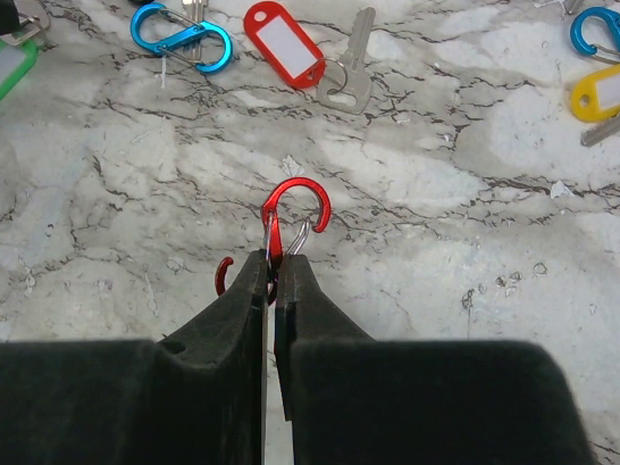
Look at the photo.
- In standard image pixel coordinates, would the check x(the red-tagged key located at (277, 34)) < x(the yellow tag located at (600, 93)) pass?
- Yes
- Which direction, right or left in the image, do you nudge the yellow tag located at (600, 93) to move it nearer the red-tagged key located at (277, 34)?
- Left
